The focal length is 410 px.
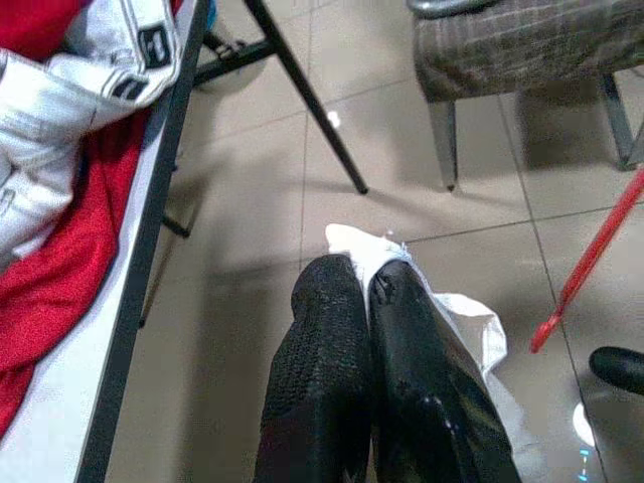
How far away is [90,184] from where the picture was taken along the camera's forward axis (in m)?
0.28

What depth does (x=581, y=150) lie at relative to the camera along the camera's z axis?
91.6 cm

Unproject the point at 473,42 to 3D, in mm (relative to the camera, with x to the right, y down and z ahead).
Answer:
(234, -320, 641)

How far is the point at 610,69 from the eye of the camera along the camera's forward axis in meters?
0.66

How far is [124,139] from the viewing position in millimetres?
286

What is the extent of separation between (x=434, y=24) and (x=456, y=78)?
0.10 m

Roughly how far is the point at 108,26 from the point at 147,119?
0.319 feet

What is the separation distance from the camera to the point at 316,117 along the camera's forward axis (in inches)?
32.97

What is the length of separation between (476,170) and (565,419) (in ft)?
1.86

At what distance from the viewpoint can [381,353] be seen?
6.3 cm

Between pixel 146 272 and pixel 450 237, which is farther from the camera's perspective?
pixel 450 237

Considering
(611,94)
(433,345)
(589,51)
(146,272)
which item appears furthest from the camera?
(611,94)

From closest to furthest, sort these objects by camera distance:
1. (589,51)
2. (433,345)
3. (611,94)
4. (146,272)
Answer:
(433,345)
(146,272)
(589,51)
(611,94)

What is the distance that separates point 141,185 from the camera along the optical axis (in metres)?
0.28

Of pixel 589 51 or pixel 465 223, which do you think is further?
pixel 465 223

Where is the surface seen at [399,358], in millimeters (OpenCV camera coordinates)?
(11, 17, 59)

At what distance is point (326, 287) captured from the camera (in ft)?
0.24

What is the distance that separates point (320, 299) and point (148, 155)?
262mm

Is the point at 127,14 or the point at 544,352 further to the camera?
the point at 544,352

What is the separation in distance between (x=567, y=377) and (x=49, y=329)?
2.664ft

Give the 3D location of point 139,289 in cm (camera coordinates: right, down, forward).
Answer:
(-11.6, 2.8, 25.3)

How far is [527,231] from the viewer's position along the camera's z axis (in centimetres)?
88.8

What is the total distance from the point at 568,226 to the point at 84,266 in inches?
35.58
